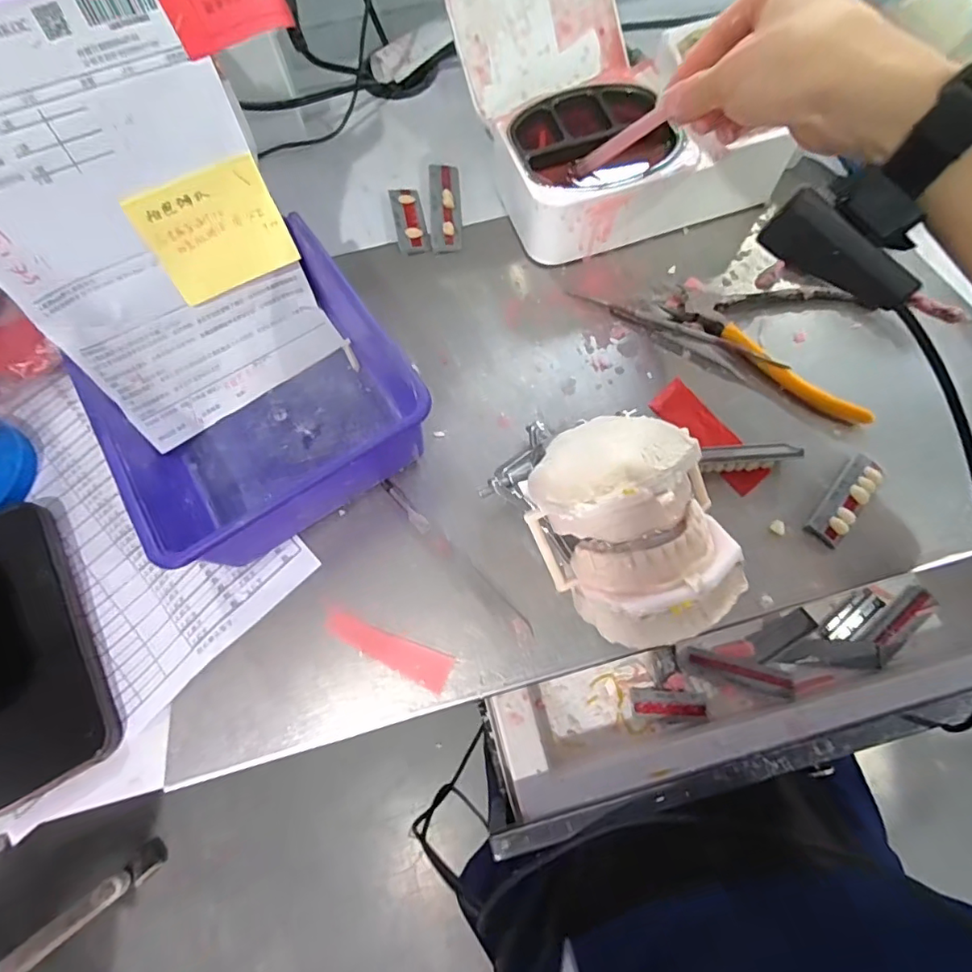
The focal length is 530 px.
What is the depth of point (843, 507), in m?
0.311
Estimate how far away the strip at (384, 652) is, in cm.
29.6
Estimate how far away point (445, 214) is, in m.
0.394
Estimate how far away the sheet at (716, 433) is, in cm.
33.4
